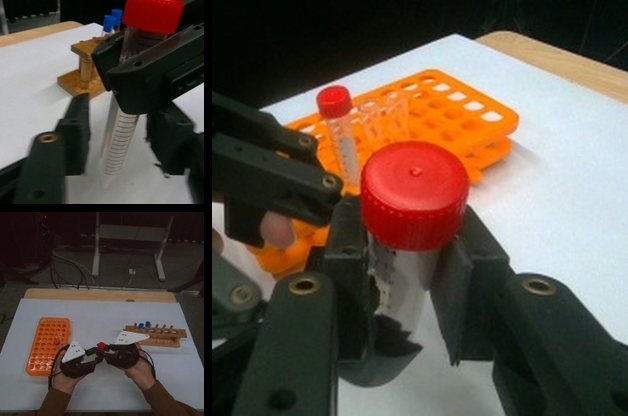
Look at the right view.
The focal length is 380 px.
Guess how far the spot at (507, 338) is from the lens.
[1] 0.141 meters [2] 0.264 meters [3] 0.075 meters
3

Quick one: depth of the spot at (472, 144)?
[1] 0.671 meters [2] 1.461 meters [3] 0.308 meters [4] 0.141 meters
3

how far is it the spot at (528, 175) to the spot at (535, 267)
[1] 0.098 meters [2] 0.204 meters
1

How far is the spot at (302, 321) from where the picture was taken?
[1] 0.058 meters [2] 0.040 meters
1

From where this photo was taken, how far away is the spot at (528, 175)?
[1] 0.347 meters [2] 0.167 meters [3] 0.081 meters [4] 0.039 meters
1

